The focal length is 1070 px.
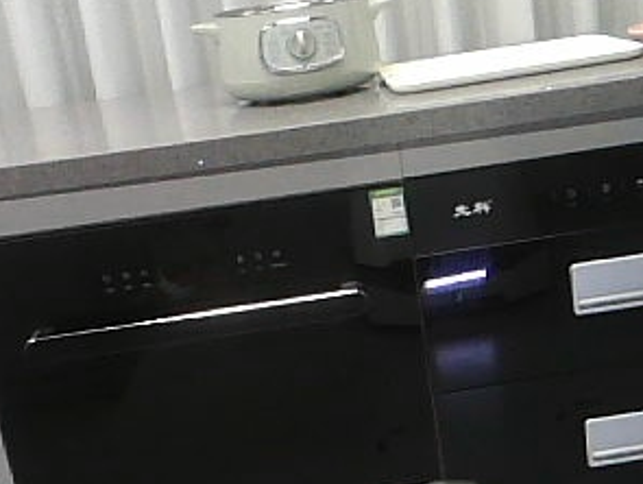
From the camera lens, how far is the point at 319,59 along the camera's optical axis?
173.0 cm

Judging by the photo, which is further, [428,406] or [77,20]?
[77,20]

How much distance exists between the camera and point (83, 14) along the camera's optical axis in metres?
2.164

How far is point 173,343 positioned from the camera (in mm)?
1511

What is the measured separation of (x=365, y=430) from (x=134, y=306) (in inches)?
14.53

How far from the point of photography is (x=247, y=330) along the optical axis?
1.507 metres

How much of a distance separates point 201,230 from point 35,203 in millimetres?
217

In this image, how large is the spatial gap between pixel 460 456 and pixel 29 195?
0.700m

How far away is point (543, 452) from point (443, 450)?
5.88 inches

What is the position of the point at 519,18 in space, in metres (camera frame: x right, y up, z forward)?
(0.393, 0.442, 2.148)

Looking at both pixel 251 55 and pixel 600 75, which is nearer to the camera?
pixel 600 75

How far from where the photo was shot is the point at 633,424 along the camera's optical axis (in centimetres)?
155.6

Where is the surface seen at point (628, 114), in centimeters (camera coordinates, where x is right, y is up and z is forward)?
(39.6, 16.4, 138.1)

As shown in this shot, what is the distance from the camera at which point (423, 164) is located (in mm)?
1462

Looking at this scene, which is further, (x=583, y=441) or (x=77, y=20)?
(x=77, y=20)

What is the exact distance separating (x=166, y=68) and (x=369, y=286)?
2.941 ft

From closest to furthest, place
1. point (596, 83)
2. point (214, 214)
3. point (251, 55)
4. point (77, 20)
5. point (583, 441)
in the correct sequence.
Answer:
point (596, 83) < point (214, 214) < point (583, 441) < point (251, 55) < point (77, 20)

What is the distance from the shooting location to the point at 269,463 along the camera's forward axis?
1.561 metres

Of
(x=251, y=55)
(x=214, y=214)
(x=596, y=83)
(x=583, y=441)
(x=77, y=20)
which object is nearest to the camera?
(x=596, y=83)

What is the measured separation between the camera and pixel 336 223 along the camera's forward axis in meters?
1.474

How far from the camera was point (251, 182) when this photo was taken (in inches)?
57.18

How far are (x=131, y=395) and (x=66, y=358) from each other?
0.332 ft

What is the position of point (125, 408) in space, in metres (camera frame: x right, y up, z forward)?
(-0.272, -0.234, 1.531)
